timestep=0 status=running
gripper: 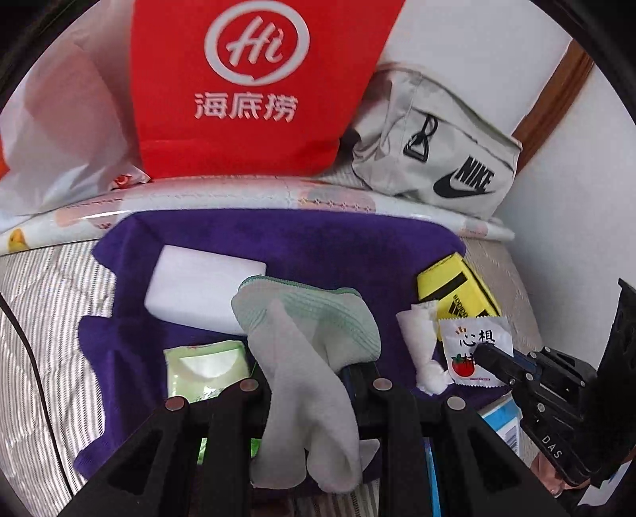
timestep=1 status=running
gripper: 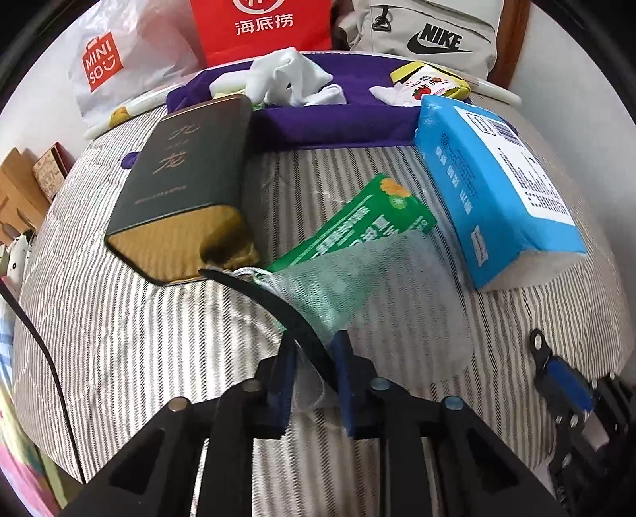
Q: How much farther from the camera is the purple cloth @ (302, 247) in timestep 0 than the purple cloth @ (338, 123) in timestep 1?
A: 4.8 centimeters
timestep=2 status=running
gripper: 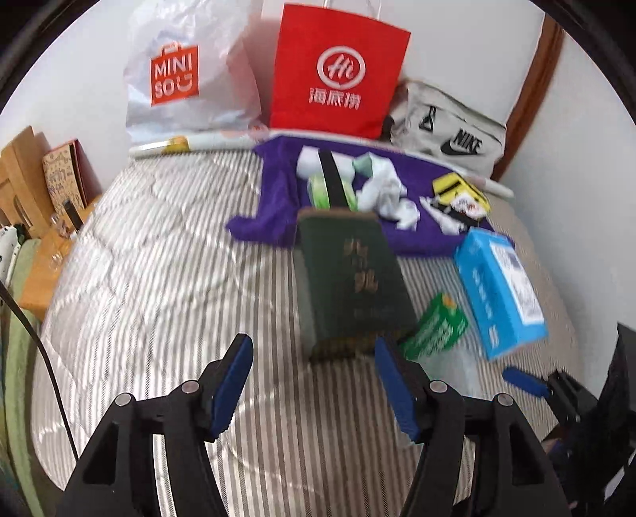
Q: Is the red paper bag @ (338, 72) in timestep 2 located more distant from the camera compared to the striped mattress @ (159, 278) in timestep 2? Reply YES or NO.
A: YES
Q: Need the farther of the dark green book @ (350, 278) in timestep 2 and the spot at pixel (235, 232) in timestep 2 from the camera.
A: the spot at pixel (235, 232) in timestep 2
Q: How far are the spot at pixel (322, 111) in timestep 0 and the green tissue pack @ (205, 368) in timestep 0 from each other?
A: 24.3 centimeters
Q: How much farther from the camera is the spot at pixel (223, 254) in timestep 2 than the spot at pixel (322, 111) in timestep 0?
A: 4.2 centimeters
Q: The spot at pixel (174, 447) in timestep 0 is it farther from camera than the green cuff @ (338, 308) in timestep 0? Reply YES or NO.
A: NO
